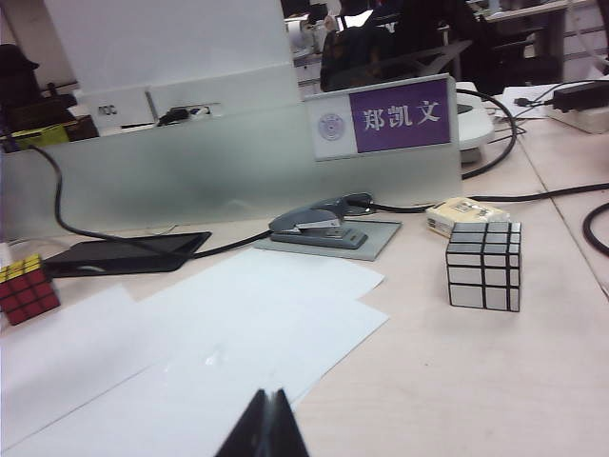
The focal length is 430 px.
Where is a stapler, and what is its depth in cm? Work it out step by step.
Position in the image: (314, 224)
Endpoints: (321, 201), (321, 246)
Span in the image = 246 - 201 = 45 px
Actual span ~ 5.8 cm
Distance from the camera = focal length * actual span / span in the image = 430 * 5.8 / 45 = 55.4 cm
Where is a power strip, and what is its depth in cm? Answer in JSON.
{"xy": [593, 121], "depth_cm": 70.3}
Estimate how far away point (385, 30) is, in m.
2.720
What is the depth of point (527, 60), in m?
3.058
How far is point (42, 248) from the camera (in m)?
0.765
